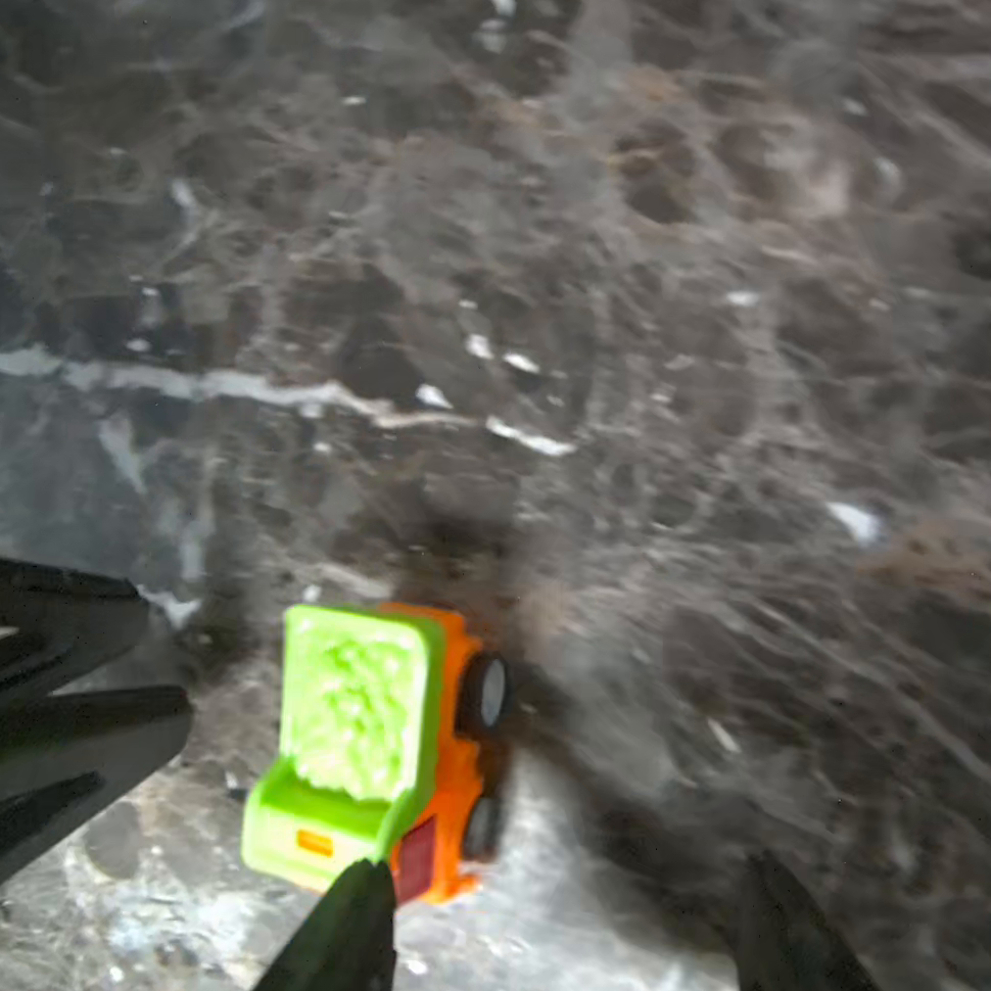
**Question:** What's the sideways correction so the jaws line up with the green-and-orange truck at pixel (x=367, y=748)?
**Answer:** Left 29 mm

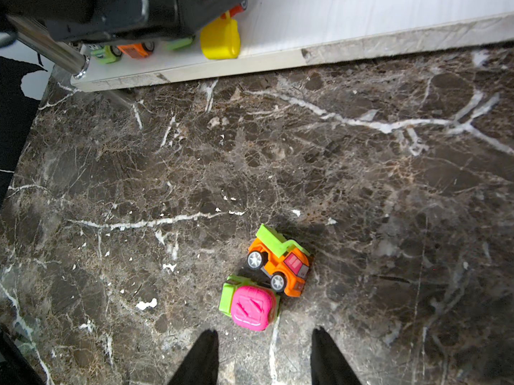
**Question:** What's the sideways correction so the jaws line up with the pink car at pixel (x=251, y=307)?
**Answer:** Left 7 mm

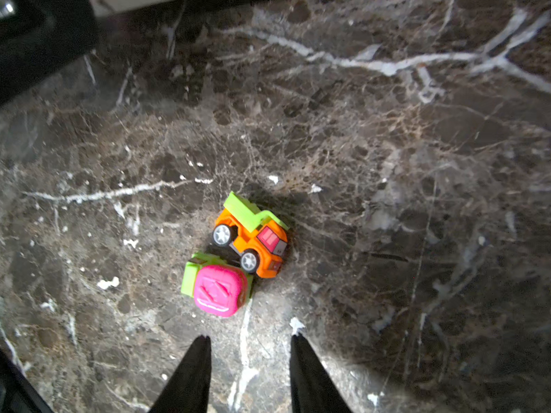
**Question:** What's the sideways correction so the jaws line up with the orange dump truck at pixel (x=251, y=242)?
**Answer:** Right 2 mm

